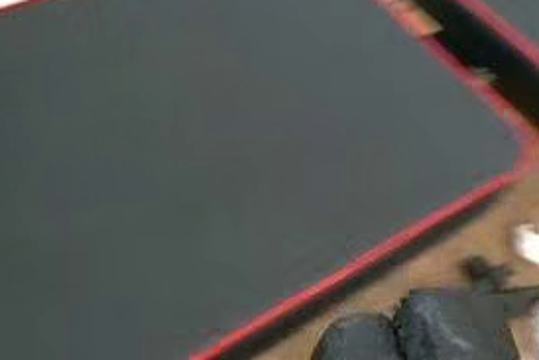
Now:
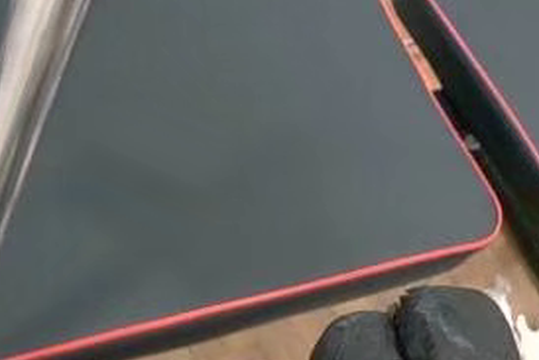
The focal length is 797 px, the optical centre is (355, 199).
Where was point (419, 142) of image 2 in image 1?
[426, 92]
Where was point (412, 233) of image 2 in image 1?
[442, 185]
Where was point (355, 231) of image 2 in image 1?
[383, 202]
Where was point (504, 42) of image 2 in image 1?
out of view
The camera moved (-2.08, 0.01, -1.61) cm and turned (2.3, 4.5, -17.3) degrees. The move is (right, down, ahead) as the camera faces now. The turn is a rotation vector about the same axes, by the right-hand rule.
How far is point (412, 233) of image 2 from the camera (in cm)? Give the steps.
In image 1: (442, 185)
Lens distortion: small
With the camera's turn undone = (442, 185) rotated by (-2.3, -4.5, 17.3) degrees = (375, 234)
Disparity in x = 375 − 412 = -37 px
Pixels from centre = 375 − 355 = 20 px
Depth = (focal length × move right − pixels from centre × move ahead) ÷ disparity = (797 × (-2.08) − 20 × (-1.61)) ÷ (-37) = (-1657.76 − (-32.2)) ÷ (-37) = -1625.56 ÷ (-37) = 43.9 cm
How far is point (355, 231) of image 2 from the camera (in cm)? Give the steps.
In image 1: (383, 202)
Lens distortion: small
With the camera's turn undone = (383, 202) rotated by (-2.3, -4.5, 17.3) degrees = (314, 232)
Disparity in x = 314 − 355 = -41 px
Pixels from centre = 314 − 355 = -41 px
Depth = (focal length × move right − pixels from centre × move ahead) ÷ disparity = (797 × (-2.08) − (-41) × (-1.61)) ÷ (-41) = (-1657.76 − 66.01) ÷ (-41) = -1723.77 ÷ (-41) = 42.0 cm
